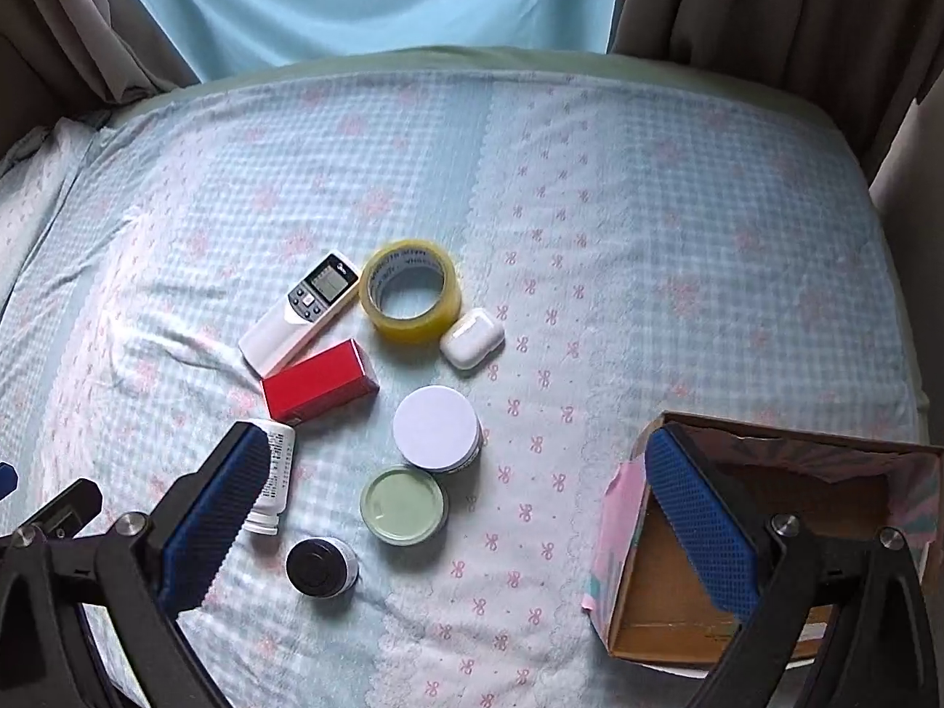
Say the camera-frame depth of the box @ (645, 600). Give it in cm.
Approximately 28.6 cm.
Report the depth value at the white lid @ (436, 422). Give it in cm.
Approximately 34.7 cm.
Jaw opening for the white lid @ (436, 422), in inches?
Approximately 2.7 in.
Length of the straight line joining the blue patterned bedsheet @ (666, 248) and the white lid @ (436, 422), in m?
Approximately 0.297 m.
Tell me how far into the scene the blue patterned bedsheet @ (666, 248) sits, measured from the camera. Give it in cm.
Approximately 43.5 cm.
